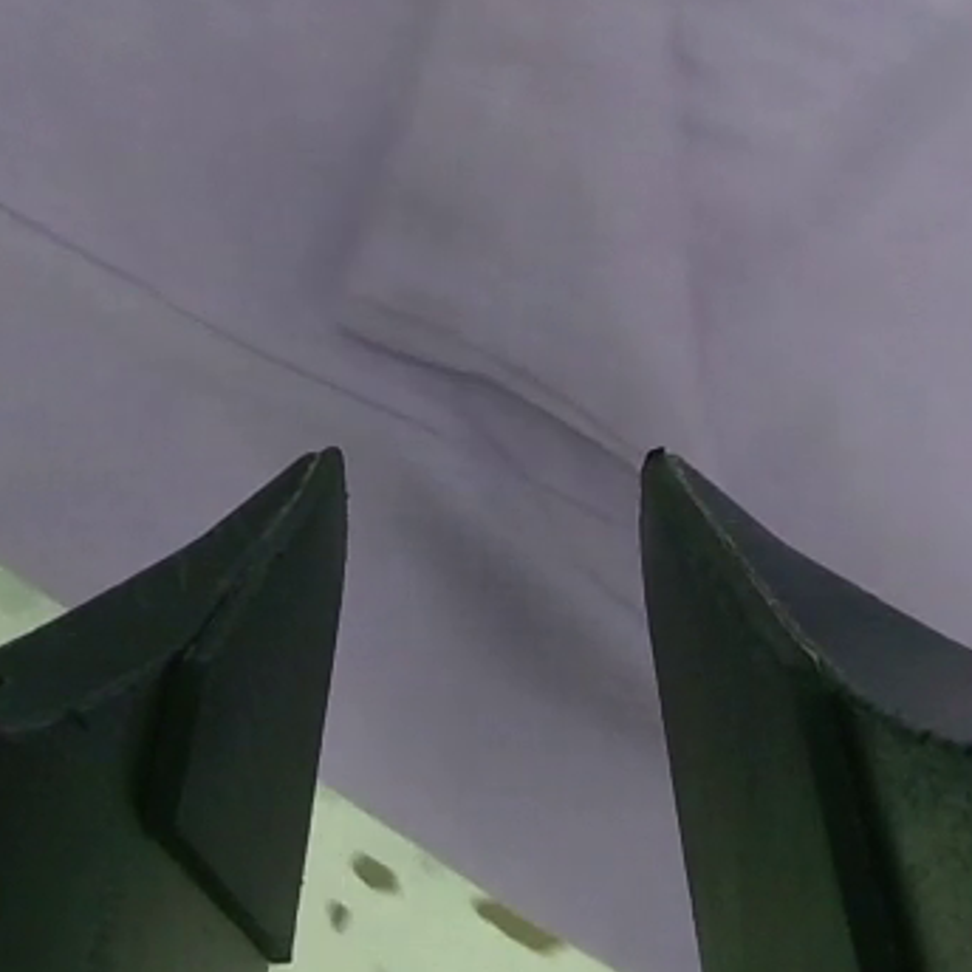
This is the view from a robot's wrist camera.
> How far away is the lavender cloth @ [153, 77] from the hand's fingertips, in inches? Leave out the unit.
4.3
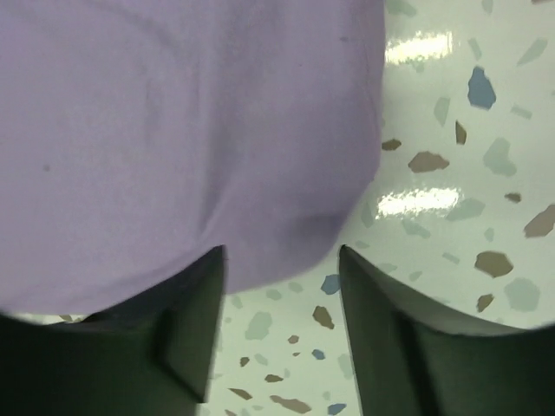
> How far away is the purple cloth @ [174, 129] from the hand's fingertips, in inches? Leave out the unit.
4.4
